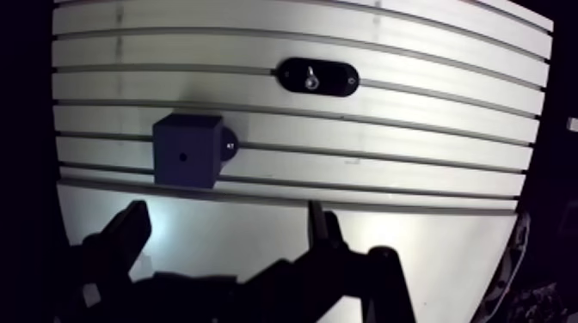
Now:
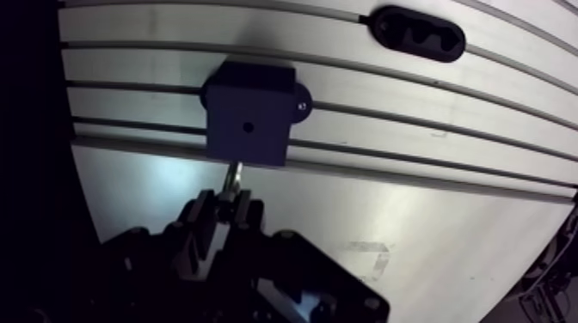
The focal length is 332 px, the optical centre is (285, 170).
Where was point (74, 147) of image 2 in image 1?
[59, 186]
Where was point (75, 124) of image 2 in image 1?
[60, 168]
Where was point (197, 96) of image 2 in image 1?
[151, 143]
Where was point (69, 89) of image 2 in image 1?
[57, 138]
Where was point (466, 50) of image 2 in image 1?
[362, 84]
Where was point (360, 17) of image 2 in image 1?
[271, 71]
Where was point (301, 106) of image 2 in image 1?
[229, 146]
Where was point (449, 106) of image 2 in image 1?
[357, 135]
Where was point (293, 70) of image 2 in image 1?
[221, 116]
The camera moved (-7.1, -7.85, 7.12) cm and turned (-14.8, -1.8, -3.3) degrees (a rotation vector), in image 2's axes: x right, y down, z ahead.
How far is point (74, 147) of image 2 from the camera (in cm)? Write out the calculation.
Same point in image 1: (59, 186)
Lens distortion: too large to triangulate
Depth by eye ≈ 36.7 cm
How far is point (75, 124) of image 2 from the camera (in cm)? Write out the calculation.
Same point in image 1: (60, 168)
Lens distortion: too large to triangulate
Depth by eye ≈ 36.4 cm
